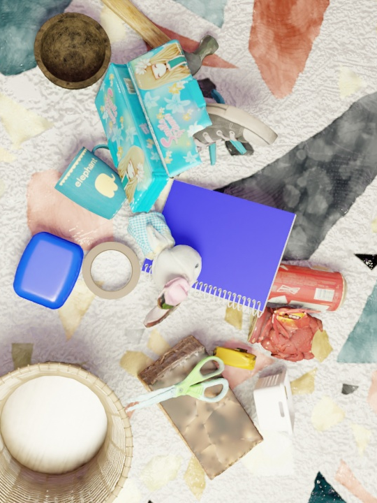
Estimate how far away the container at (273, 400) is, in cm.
102.2
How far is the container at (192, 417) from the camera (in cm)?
100.9
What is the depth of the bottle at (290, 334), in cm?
103.6
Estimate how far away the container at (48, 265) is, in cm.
101.8
